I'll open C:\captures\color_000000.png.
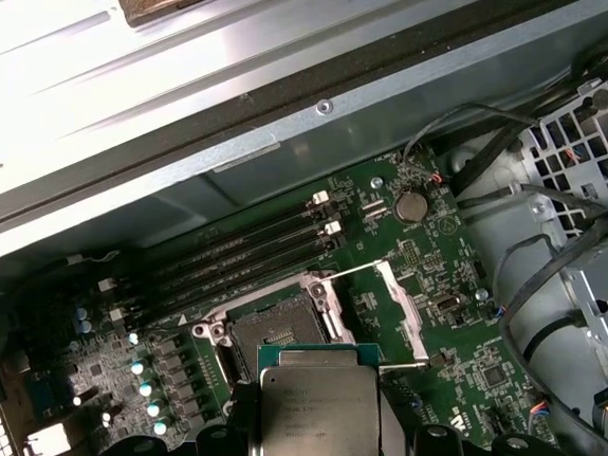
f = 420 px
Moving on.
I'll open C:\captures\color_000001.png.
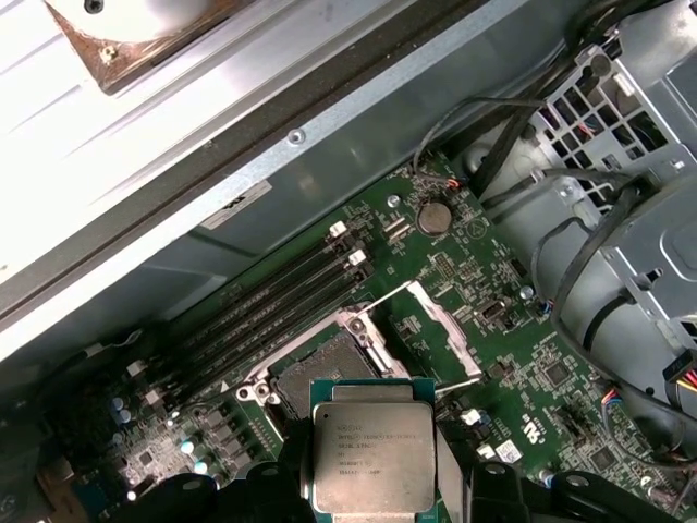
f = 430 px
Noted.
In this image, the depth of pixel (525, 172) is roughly 29 centimetres.
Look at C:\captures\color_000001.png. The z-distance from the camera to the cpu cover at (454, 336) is 25 centimetres.
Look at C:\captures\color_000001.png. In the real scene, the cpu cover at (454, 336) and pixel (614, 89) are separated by 15 centimetres, point to point.
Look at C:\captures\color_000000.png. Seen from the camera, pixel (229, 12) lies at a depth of 31 centimetres.
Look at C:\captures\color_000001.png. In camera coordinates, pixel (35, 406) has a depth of 23 centimetres.
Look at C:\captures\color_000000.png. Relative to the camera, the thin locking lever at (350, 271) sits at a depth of 28 centimetres.
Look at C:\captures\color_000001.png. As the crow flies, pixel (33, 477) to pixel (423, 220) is 26 centimetres.
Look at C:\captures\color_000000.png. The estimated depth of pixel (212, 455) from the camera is 10 centimetres.
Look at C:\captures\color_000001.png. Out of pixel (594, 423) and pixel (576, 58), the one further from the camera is pixel (594, 423).
